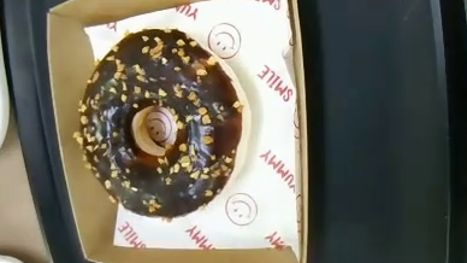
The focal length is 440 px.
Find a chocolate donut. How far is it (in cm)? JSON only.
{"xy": [157, 81], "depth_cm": 19.9}
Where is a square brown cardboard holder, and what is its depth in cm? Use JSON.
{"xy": [119, 1], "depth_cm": 20.6}
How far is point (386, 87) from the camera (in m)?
0.205
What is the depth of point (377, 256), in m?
0.229
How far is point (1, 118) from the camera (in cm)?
25.5
